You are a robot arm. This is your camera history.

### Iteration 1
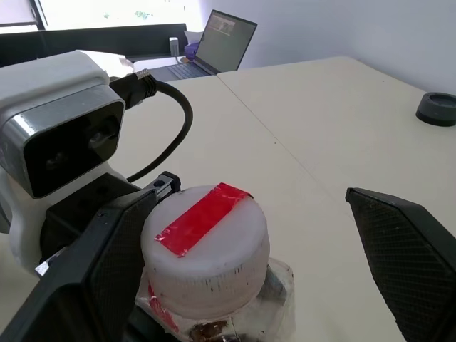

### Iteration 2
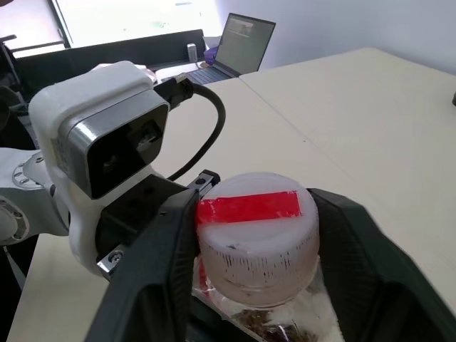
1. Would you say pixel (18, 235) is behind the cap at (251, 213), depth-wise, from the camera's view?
yes
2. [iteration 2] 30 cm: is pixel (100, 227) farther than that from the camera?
no
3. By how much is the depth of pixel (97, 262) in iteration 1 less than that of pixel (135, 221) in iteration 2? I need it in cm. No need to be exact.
7 cm
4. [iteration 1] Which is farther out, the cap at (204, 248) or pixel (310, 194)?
pixel (310, 194)
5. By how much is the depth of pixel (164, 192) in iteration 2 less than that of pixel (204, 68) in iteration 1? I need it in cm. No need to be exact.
84 cm
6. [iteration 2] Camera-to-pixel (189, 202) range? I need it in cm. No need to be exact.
9 cm
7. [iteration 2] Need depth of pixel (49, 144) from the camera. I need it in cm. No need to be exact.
10 cm
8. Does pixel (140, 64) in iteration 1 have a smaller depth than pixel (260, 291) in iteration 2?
no
